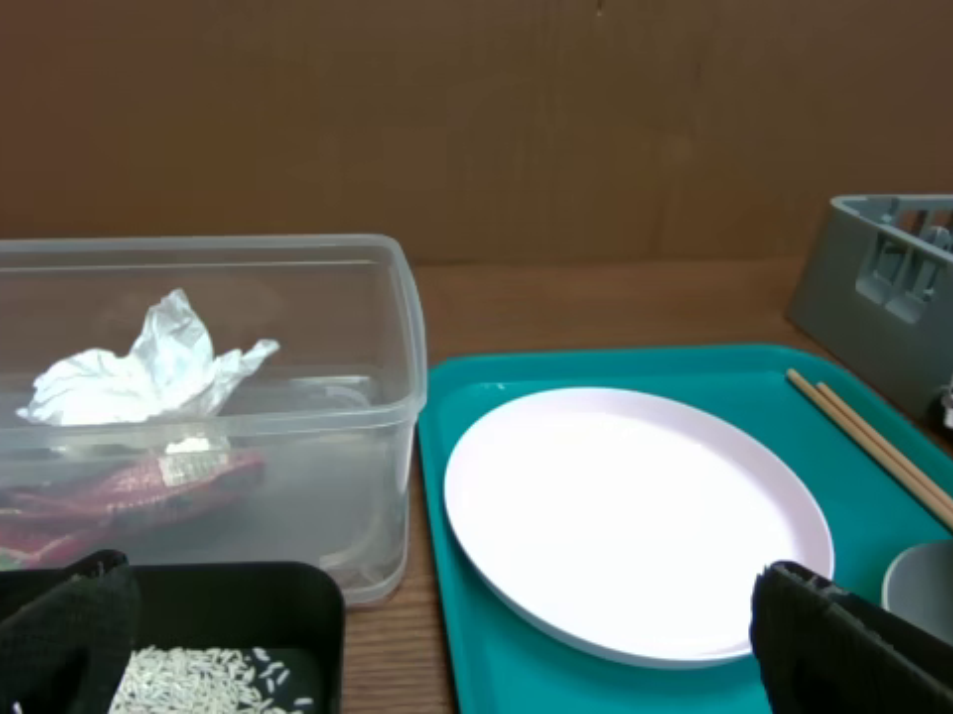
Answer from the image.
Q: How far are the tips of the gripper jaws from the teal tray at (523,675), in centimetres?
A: The teal tray at (523,675) is 19.6 centimetres away.
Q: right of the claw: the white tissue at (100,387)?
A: No.
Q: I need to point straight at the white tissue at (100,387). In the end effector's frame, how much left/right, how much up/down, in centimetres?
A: It's 18.4 centimetres to the left and 9.1 centimetres down.
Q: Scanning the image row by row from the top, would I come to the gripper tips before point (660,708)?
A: Yes.
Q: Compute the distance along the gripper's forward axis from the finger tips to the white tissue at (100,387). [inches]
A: 8.9 inches from the fingertips.
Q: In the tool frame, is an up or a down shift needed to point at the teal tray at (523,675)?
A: In the gripper's frame, the vertical direction toward the teal tray at (523,675) is down.
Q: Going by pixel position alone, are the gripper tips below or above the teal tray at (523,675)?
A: In the frame, the gripper tips are above the teal tray at (523,675).
